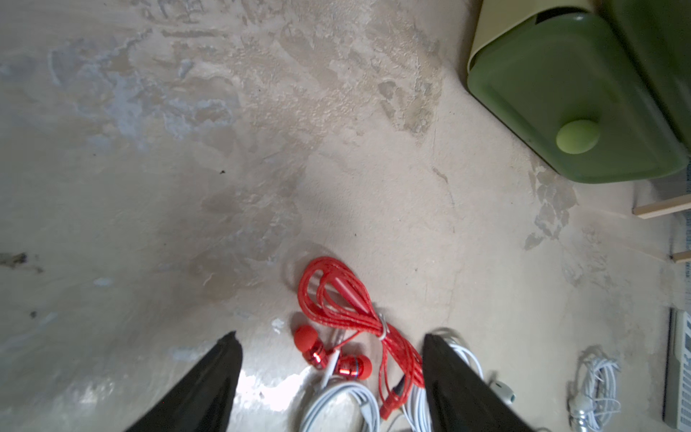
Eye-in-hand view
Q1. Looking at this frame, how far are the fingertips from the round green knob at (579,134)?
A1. around 230 millimetres

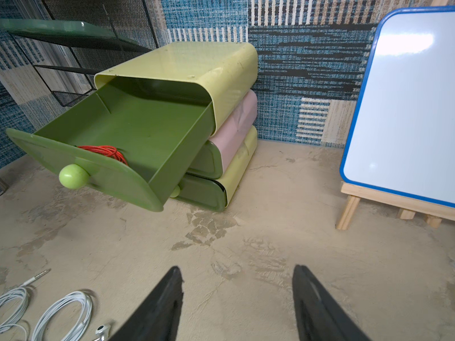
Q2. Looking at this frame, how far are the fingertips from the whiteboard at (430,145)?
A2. around 301 millimetres

